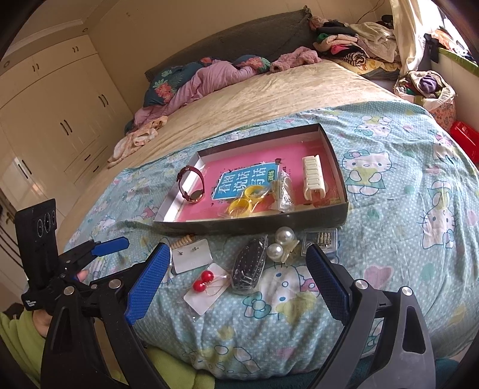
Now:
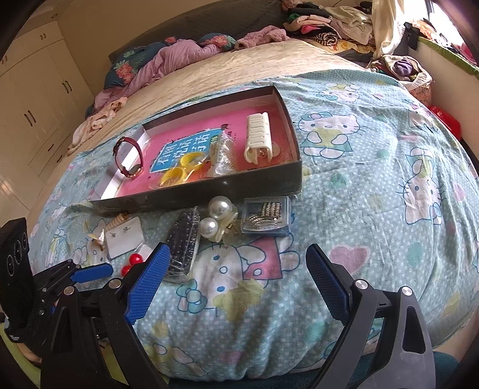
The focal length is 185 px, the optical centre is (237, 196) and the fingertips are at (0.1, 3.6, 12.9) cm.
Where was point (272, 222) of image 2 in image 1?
[325, 248]
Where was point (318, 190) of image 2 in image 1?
[358, 222]
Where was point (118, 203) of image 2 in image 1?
[184, 225]
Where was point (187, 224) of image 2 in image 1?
[258, 248]
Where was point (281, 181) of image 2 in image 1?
[332, 217]
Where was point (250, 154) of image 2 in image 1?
[307, 193]
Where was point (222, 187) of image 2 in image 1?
[285, 219]
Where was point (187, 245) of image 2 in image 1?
[258, 265]
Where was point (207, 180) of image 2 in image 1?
[275, 215]
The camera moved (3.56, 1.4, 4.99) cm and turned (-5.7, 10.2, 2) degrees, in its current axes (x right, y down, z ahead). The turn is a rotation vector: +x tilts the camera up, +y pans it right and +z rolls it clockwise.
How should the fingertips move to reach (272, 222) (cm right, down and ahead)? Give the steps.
Same point in image 1: (325, 248)
Lens distortion: too large to triangulate
Depth by eye ≈ 15.7 cm
Right of the camera = (x - centre x) · depth / focal length = (272 - 237) · 15.7 / 185 = 3.0 cm
Down from the camera = (y - centre y) · depth / focal length = (222 - 196) · 15.7 / 185 = 2.2 cm
Offset = (right, down, depth) - fingertips = (3.0, 2.2, 15.7) - (0.1, 3.6, 12.9) = (2.9, -1.4, 2.8) cm
Between the fingers? no
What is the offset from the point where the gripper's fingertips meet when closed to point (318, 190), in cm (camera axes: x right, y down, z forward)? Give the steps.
Same point in image 1: (358, 222)
Lens distortion: too large to triangulate
Depth by eye ≈ 17.2 cm
Right of the camera ≈ 8.0 cm
Down from the camera ≈ -0.6 cm
Offset = (right, down, depth) - fingertips = (8.0, -0.6, 17.2) - (0.1, 3.6, 12.9) = (7.9, -4.2, 4.3) cm
Between the fingers? no
